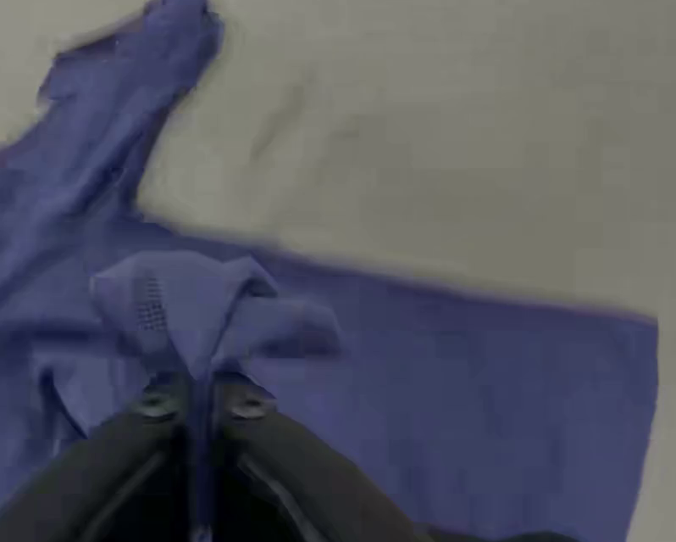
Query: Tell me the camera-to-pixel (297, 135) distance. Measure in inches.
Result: 14
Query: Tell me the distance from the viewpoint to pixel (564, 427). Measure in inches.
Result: 12
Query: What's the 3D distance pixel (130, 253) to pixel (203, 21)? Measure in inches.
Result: 9
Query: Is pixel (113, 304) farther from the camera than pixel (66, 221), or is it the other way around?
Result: pixel (66, 221)
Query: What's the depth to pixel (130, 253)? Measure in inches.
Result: 12
